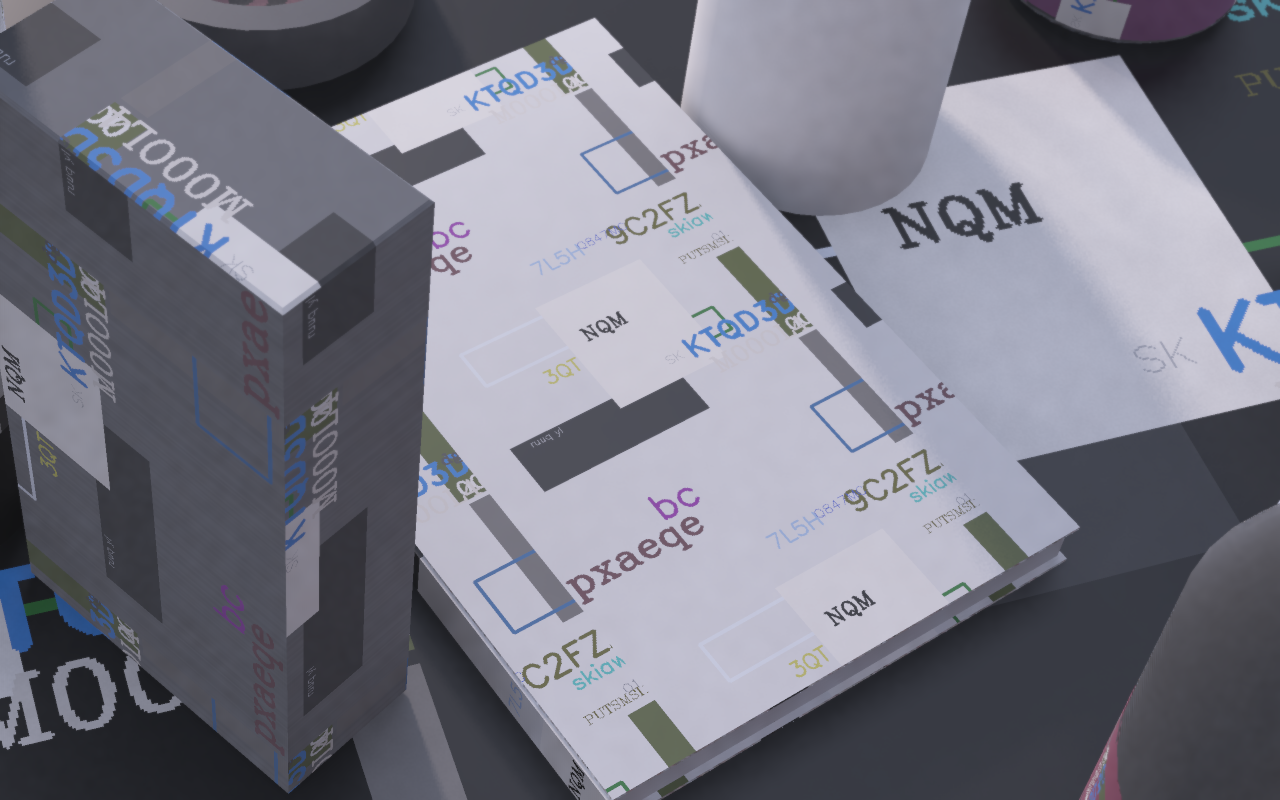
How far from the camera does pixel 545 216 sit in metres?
0.680

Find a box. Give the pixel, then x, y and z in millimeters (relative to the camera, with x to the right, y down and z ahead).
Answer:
(212, 373), at (-82, -5, 476)

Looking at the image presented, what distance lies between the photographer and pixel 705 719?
1.918ft

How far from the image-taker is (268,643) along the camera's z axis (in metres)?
0.534

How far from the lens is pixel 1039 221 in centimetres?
71.9

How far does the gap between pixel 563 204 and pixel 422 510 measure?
0.112m

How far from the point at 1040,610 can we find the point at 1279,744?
0.830 ft

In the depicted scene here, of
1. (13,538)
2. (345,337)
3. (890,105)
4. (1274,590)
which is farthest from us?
(890,105)

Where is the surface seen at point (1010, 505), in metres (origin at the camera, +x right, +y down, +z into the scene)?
(0.095, 0.027, 0.634)

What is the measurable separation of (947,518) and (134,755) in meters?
0.210

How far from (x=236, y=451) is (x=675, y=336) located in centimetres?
19.3

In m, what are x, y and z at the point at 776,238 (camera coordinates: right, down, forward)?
(0.038, -0.045, 0.684)

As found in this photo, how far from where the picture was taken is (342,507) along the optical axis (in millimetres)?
509

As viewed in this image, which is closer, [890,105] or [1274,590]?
[1274,590]

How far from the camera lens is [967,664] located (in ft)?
2.036

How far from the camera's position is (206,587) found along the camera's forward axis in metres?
0.539

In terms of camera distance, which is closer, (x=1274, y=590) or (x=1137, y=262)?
(x=1274, y=590)

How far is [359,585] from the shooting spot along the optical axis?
539 millimetres
